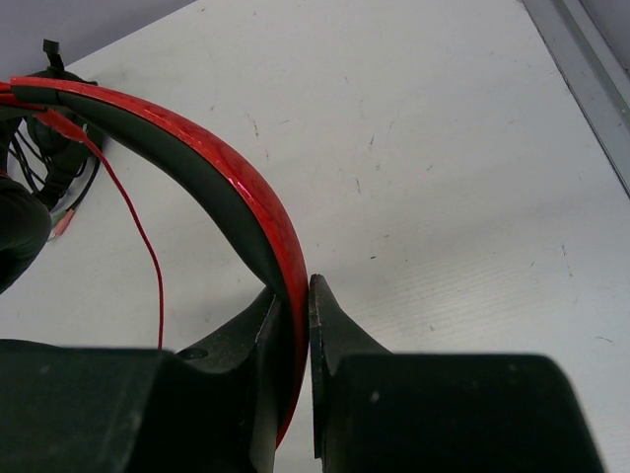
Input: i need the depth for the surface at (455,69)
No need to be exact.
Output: 35 cm
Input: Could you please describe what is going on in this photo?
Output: A gripper with dark fingers is at a curved red and black band, which looks like the headband of a headset. Behind it is a pale, scuffed surface, with a thin red cable hanging on the left. Some dark items and black cables are further back at the upper left.
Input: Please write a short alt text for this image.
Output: Black gripper fingers at a curved red and black band above a scuffed white surface.
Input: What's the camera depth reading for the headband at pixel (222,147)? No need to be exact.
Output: 12 cm
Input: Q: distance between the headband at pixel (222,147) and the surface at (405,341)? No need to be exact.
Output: 23 cm
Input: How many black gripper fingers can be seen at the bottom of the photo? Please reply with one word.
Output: Two
